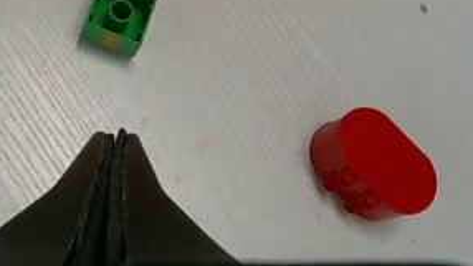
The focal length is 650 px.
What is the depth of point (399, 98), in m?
0.389
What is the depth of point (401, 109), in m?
0.387
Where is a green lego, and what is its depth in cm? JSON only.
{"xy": [121, 9], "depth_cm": 34.7}
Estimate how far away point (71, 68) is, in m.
0.347
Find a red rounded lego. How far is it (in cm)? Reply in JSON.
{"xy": [367, 162], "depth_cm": 33.5}
